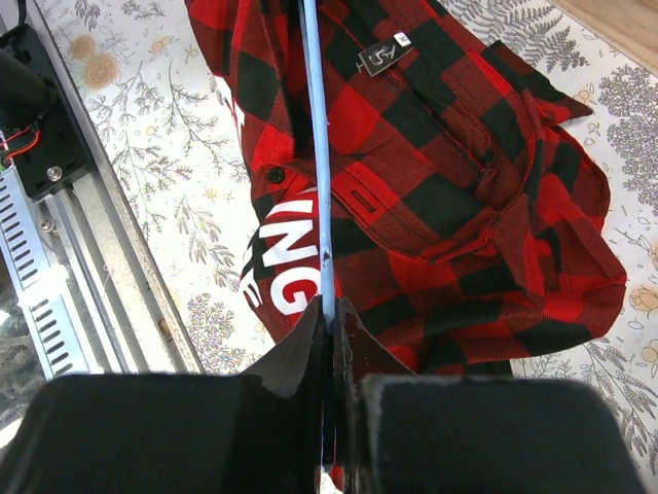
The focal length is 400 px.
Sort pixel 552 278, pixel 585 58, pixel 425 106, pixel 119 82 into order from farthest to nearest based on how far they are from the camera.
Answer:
1. pixel 119 82
2. pixel 585 58
3. pixel 425 106
4. pixel 552 278

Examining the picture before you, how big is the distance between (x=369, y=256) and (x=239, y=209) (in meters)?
0.153

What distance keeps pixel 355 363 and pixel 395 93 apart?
0.762ft

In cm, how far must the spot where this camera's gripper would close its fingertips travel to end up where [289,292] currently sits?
10.1

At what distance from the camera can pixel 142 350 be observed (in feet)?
1.115

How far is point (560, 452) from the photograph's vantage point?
30 mm

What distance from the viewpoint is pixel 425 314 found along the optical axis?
225 millimetres

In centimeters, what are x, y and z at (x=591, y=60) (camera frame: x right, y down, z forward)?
(21.7, -16.0, 33.2)

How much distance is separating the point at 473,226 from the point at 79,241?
0.347 meters

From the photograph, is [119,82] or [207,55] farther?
[119,82]

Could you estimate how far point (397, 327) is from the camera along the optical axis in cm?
22.6

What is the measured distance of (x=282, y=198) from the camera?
0.267m

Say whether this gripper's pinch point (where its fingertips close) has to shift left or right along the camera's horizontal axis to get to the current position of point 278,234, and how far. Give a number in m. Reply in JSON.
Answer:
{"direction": "left", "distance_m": 0.034}

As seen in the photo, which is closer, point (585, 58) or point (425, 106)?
point (425, 106)

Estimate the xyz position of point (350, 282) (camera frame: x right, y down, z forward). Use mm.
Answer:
(11, 19, 246)

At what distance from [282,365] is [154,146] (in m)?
0.359

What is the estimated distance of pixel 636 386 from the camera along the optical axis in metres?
0.279

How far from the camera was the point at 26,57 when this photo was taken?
0.419 m

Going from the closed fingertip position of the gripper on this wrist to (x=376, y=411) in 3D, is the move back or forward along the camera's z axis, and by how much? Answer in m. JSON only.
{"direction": "back", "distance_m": 0.116}

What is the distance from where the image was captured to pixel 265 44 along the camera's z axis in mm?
271

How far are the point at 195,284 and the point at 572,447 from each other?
0.343 m

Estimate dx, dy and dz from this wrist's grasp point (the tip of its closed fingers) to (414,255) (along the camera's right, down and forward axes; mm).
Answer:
(46, -16, 74)

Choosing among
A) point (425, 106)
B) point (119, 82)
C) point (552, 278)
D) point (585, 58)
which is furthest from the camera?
point (119, 82)

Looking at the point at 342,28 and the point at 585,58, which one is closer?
the point at 342,28

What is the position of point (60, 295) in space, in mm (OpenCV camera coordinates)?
(-248, 40, 362)

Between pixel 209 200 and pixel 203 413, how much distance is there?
34.8 cm

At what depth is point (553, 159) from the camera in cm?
29.6
